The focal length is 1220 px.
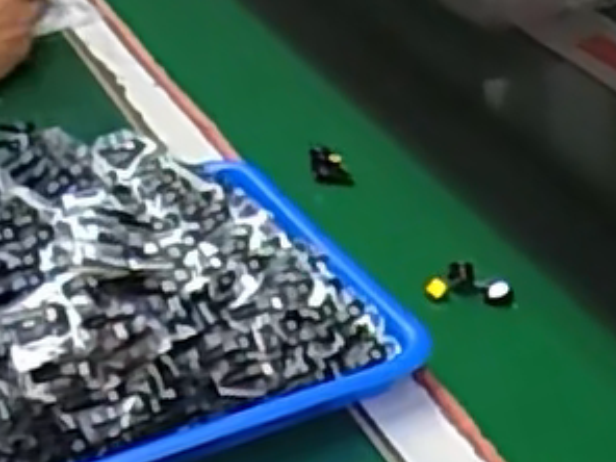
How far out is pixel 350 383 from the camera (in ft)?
1.915

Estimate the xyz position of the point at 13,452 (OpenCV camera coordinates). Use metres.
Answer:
(-0.126, 0.097, 0.552)

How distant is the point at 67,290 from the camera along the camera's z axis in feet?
1.841

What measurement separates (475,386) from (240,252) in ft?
0.499

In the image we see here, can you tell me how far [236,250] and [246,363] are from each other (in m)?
0.056

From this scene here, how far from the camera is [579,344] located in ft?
2.074

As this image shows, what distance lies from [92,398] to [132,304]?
0.146ft

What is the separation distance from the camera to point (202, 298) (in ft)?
1.894

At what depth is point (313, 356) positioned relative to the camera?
595 mm

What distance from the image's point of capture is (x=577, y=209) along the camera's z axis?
165.8cm

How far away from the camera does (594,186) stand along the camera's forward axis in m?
1.648

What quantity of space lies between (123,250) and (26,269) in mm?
47

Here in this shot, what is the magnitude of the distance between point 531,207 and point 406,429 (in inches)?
45.23

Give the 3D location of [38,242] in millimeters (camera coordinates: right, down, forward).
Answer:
(-121, 6, 588)

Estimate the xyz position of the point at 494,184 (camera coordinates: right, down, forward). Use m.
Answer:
(0.262, -0.066, 1.715)

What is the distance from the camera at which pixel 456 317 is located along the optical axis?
69.3 cm

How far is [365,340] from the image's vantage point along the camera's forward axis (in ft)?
2.015

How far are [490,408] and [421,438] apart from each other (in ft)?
0.215
